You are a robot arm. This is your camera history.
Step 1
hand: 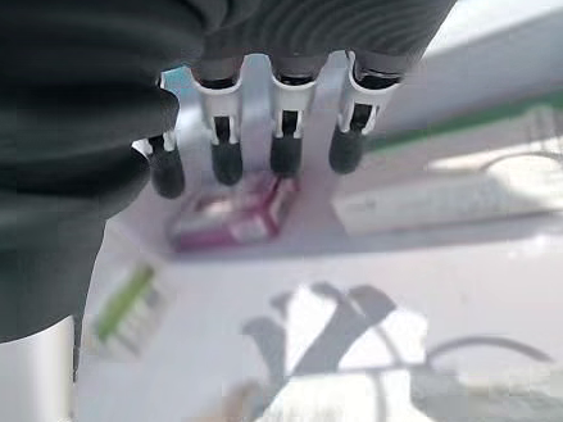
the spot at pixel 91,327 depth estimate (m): 0.299
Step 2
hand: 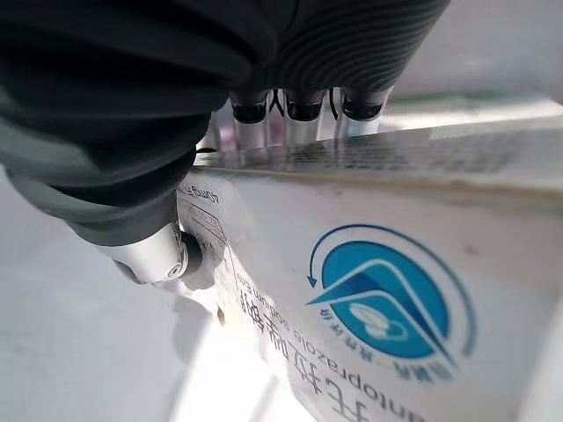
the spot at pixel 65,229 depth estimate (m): 0.242
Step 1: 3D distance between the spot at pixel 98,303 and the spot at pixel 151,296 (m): 0.042
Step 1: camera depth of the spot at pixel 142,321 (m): 0.300
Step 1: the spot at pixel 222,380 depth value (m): 0.244
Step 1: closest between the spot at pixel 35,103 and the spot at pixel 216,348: spot at pixel 35,103
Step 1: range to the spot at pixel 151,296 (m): 0.313
